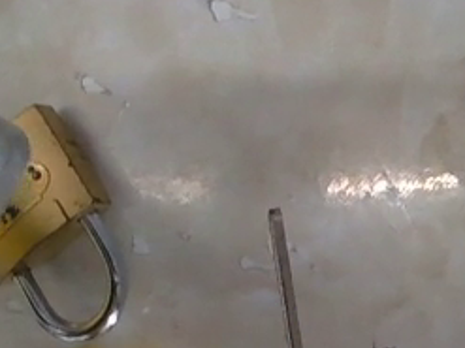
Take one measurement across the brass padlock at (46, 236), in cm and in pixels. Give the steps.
Real span ≈ 7.6 cm
Edge pixels: (25, 109), (64, 339)
Span in pixels = √((64 - 25)² + (339 - 109)²) = 233 px
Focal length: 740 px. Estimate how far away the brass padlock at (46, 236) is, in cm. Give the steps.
Depth = focal length · real span / span in pixels = 740 · 7.6 / 233 = 24.1 cm
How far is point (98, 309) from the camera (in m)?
0.243
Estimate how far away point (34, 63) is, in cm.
24.9
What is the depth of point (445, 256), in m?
0.205
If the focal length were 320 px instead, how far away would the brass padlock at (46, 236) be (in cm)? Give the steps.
Depth = focal length · real span / span in pixels = 320 · 7.6 / 233 = 10.4 cm
